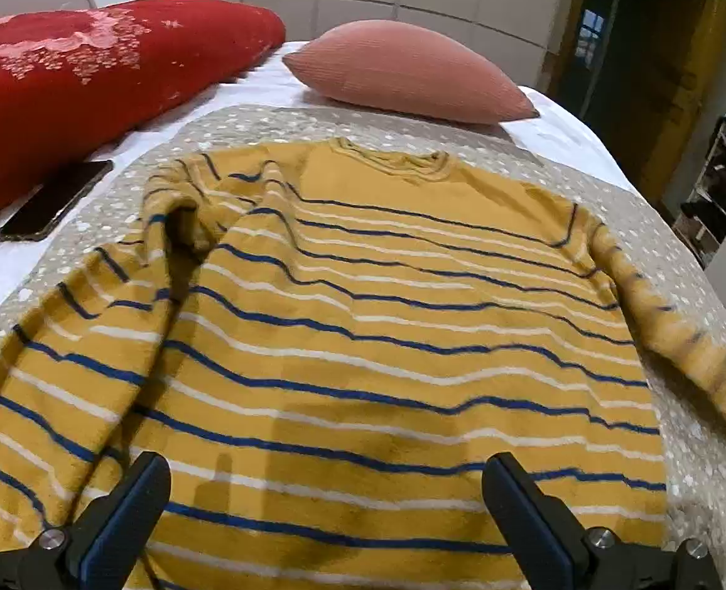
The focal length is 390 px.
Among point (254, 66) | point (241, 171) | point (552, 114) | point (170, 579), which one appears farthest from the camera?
point (552, 114)

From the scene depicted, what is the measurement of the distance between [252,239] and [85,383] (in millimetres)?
139

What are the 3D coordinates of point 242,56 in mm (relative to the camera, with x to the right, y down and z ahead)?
(-244, -534, 702)

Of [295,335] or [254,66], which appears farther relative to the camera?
[254,66]

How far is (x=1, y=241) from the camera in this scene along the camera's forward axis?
0.258 m

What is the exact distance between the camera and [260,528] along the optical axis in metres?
0.133

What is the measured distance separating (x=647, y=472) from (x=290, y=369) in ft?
0.775

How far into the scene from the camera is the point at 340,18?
173.1cm

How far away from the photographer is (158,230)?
0.169 meters

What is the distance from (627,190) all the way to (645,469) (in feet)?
2.260

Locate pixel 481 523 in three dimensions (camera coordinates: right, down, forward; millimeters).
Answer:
(55, 99, 144)

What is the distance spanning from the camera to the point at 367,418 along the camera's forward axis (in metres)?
0.186

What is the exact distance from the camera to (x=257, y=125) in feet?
1.529

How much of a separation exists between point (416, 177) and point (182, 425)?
0.339 m

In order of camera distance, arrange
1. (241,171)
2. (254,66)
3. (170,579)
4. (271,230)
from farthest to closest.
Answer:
1. (254,66)
2. (241,171)
3. (271,230)
4. (170,579)

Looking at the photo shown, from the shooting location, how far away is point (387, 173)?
398mm

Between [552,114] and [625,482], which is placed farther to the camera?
[552,114]

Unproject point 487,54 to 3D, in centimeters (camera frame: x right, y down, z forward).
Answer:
(71.8, -135.7, 178.6)

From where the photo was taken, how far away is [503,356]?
0.713 ft

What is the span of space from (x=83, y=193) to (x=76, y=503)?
338 millimetres

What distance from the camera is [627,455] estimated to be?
0.184 m

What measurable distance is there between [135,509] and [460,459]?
0.146 metres

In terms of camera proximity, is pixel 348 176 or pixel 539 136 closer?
pixel 348 176
